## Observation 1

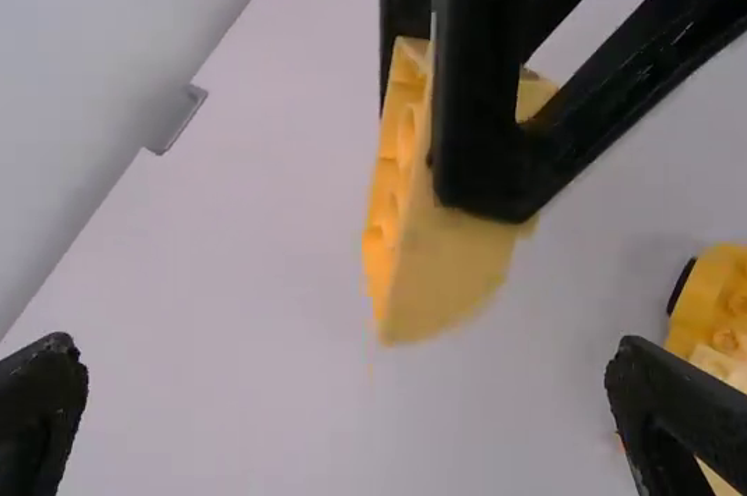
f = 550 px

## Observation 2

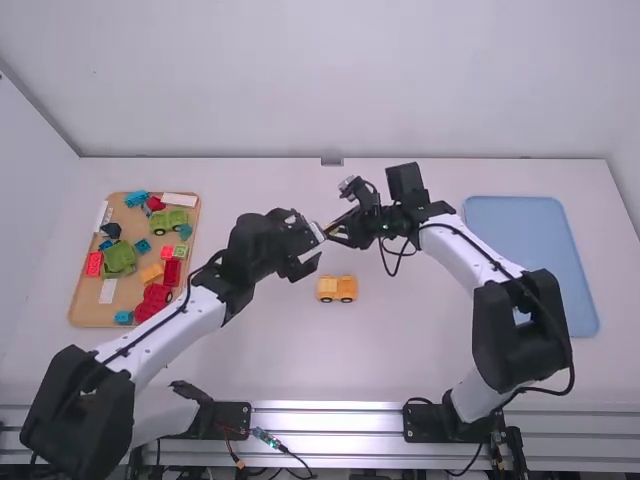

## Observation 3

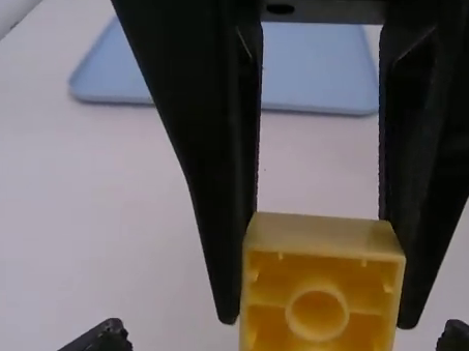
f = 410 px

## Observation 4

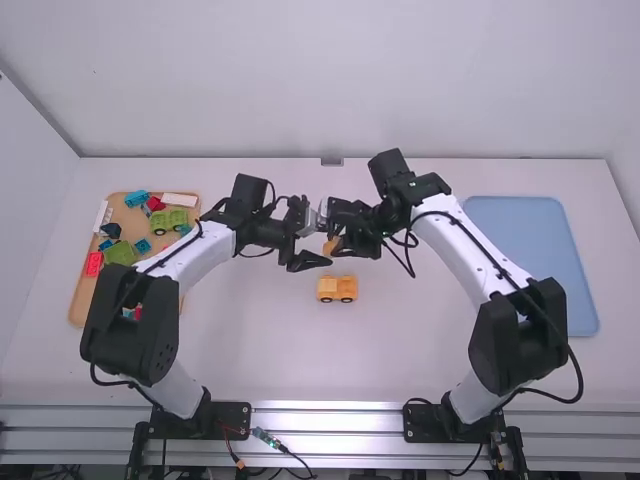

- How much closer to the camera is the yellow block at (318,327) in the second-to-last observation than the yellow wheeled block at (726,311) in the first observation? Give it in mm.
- 124 millimetres
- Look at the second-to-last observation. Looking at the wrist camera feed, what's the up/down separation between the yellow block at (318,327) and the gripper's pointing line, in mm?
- Up by 11 millimetres
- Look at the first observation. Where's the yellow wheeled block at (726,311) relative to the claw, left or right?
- Right
